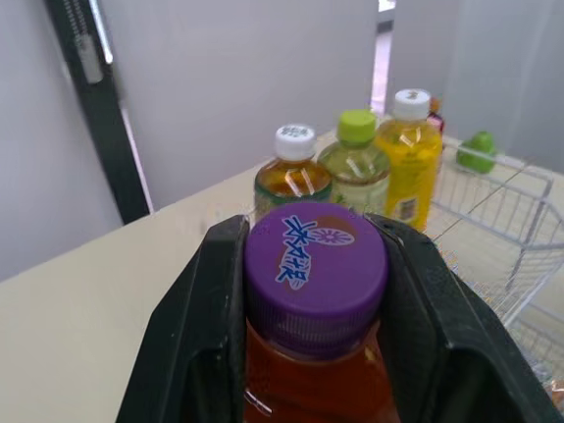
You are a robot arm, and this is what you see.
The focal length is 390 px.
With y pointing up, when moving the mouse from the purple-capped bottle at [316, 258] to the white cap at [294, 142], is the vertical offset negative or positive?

Positive

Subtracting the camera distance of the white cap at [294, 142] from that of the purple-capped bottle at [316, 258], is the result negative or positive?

Negative

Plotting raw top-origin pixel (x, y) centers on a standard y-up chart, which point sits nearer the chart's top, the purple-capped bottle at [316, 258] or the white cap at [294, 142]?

The purple-capped bottle

